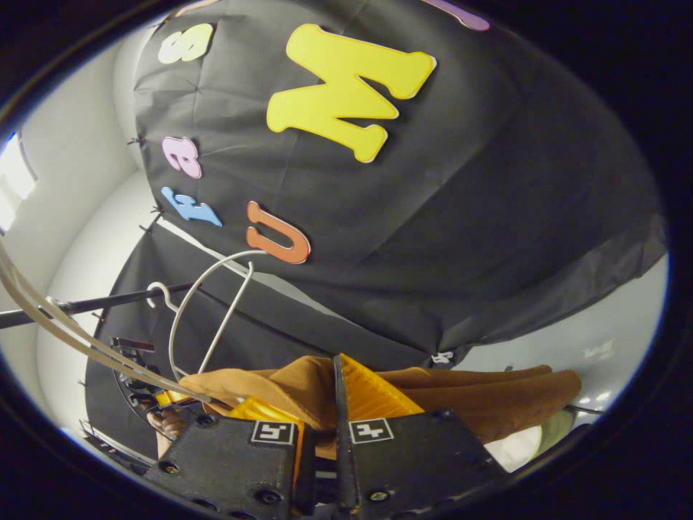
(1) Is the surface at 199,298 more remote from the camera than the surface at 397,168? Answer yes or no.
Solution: Yes.
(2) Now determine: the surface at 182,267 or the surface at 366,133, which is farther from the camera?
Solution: The surface at 182,267.
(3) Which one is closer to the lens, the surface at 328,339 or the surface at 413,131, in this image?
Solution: The surface at 413,131.
